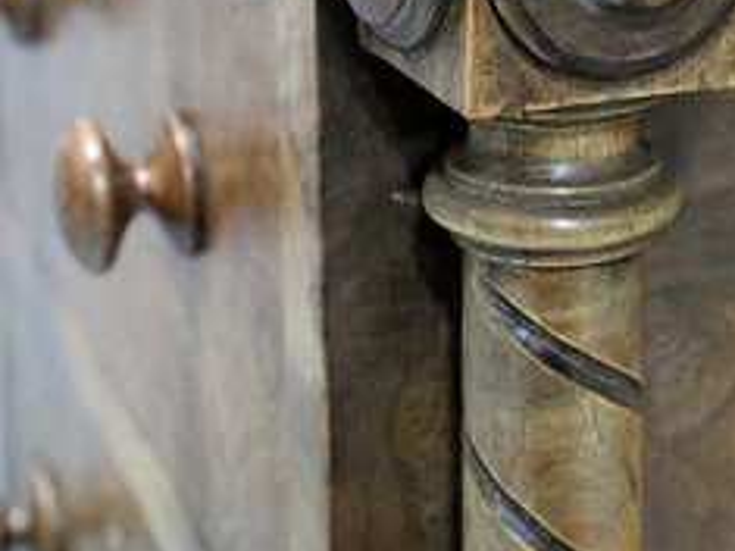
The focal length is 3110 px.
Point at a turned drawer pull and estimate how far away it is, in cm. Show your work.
Pixel: (129, 189)
Edge pixels: (57, 201), (204, 180)
Size in pixels = √((204 − 57)² + (201 − 180)²) = 148 px
Actual size ≈ 3.6 cm
Depth = focal length × actual size ÷ size in pixels = 3110 × 3.6 ÷ 148 = 75.6 cm
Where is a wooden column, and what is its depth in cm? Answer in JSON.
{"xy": [552, 430], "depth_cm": 61.1}
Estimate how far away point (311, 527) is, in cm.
67.5
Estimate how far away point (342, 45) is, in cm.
65.6
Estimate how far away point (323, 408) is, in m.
0.662
